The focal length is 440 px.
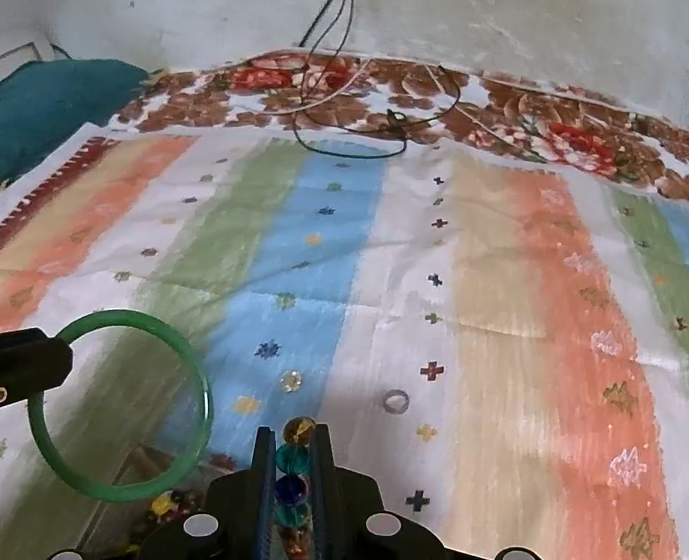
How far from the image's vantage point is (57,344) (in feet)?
0.427

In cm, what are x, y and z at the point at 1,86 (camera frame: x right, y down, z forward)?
(-82.0, -52.4, 76.0)

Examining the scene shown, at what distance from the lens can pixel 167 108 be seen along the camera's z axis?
0.848 m

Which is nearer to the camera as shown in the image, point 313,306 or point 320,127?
point 313,306

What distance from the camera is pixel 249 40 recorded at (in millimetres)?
934

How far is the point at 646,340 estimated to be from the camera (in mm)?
397

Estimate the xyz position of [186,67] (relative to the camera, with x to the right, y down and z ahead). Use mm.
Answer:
(-390, -568, 994)

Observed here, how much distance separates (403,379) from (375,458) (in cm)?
7.6

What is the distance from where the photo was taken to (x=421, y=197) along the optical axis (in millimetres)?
579

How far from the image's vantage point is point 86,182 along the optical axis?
0.640 m

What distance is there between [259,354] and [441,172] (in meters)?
0.411

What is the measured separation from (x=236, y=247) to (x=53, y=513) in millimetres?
341

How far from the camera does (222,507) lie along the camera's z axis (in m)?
0.080

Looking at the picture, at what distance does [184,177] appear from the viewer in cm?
62.5

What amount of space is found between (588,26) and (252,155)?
0.795 m

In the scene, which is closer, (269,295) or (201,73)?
(269,295)

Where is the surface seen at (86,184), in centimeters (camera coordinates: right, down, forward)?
(-42.6, -17.5, 63.5)

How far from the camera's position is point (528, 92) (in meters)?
0.828

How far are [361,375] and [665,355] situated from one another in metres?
0.345

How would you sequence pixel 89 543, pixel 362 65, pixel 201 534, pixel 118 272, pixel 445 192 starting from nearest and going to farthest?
pixel 201 534 < pixel 89 543 < pixel 118 272 < pixel 445 192 < pixel 362 65

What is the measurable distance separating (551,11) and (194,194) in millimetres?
841

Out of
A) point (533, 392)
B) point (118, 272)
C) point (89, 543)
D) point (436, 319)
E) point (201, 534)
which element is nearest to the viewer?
point (201, 534)

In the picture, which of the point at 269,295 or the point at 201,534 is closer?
the point at 201,534
